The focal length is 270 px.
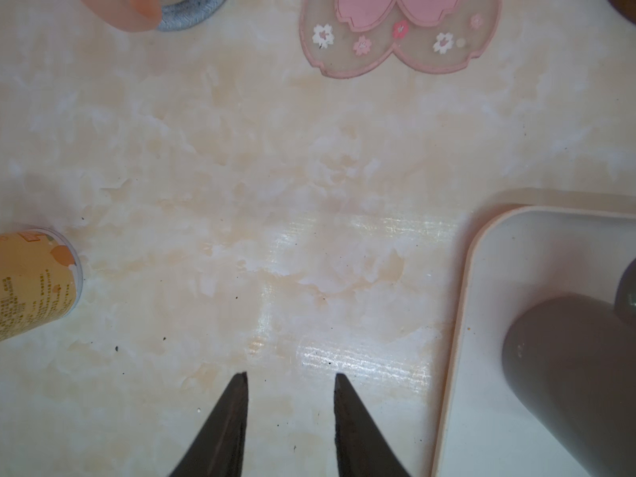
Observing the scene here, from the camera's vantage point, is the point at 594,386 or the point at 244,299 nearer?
the point at 594,386

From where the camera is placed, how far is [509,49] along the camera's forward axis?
0.565 feet

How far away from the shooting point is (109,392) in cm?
20.7

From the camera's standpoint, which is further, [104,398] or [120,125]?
[104,398]

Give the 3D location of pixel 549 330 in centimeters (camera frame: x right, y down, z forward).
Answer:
(12.7, 4.7, 16.3)

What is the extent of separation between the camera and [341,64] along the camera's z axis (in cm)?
17.6

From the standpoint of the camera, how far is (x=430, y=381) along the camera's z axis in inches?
7.64

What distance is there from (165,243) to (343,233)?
0.439 ft

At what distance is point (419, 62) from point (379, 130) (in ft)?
0.15

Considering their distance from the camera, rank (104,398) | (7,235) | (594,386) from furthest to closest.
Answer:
1. (104,398)
2. (7,235)
3. (594,386)

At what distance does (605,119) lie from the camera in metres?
0.17

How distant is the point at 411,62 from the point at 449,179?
73mm

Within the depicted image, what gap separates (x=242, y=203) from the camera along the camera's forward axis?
7.40 inches

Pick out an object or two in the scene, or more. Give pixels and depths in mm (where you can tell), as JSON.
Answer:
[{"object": "blue-grey woven coaster", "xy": [189, 14]}, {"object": "pink flower coaster", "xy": [397, 36], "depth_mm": 173}, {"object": "tray", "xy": [493, 330], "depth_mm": 186}]

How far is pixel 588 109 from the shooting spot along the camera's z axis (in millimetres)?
174

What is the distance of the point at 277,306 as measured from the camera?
0.19 m

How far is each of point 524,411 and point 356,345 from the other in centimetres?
11.2

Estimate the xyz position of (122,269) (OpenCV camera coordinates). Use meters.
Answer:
(-0.156, 0.023, 0.197)
